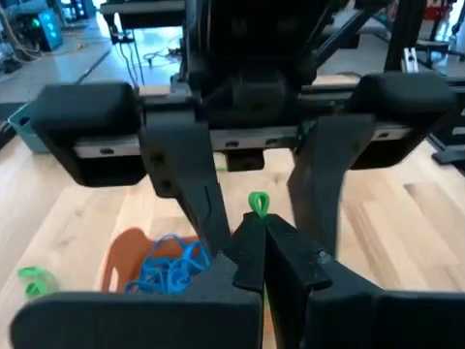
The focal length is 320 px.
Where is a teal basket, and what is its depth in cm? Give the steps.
Pixel: (19, 120)
Opposite edges: (17, 110), (35, 152)
Size in pixels = sqrt((35 - 17)^2 + (152 - 110)^2) = 46 px
True size ≈ 8.0 cm
Distance from the camera = focal length * true size / size in pixels = 320 * 8.0 / 46 = 55.7 cm
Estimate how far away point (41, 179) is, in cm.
46.6
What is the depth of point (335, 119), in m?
0.132
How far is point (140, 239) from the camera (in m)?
0.301
